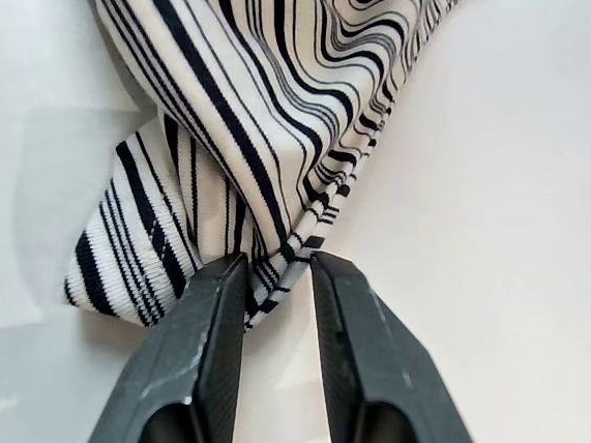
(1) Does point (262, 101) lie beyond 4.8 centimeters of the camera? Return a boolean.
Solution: True
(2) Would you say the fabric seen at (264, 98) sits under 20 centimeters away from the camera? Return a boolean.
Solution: True
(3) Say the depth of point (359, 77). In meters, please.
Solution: 0.133 meters.
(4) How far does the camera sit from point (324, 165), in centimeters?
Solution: 11.7 centimeters.
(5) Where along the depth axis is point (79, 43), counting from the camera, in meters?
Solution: 0.098 meters.
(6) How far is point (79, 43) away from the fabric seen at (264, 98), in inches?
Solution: 2.3 inches.
